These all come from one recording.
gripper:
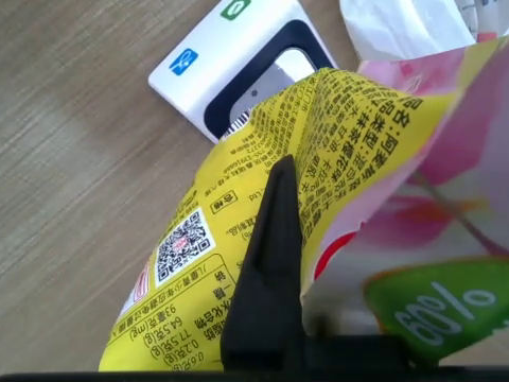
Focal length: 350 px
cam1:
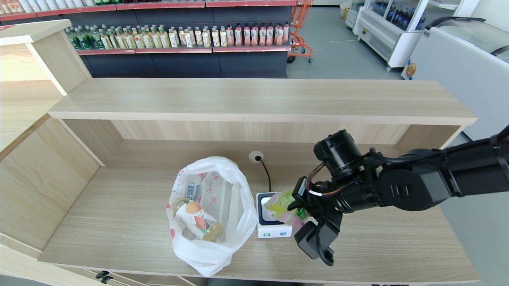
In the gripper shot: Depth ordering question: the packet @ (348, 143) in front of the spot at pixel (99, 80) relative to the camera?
yes

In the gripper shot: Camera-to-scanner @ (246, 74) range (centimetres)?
around 19.8 cm

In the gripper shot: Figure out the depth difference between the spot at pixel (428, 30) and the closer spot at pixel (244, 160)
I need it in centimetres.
around 2.7 cm

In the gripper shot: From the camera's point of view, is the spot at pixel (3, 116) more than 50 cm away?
no

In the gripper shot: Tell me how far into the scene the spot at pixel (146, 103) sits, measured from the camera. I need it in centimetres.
around 23.9 cm

